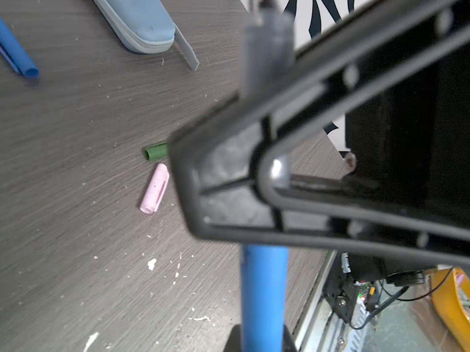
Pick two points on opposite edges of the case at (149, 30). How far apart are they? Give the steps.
Physical size ≈ 7.5 cm
Edges: (125, 47), (170, 16)
Apparent size = √((170 − 125)² + (47 − 16)²) = 55 px
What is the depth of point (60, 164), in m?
0.224
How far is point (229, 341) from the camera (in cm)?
8.3
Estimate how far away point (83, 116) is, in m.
0.252
